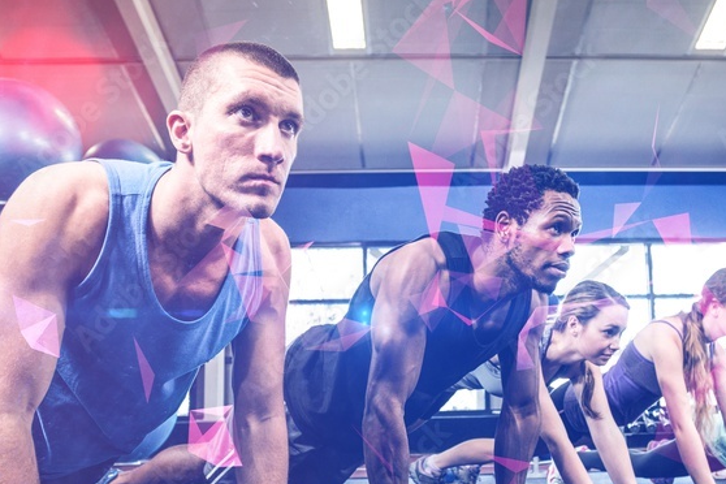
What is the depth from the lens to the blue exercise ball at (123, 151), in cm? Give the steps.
Edges: (84, 153), (162, 159)
Physical size parallel to the image plane ≈ 27.3 cm
Size in the image = √((162 − 84)² + (159 − 153)²) = 78 px
Focal length ≈ 650 px
Distance from the camera = focal length × physical size / size in the image = 650 × 27.3 / 78 = 227.5 cm
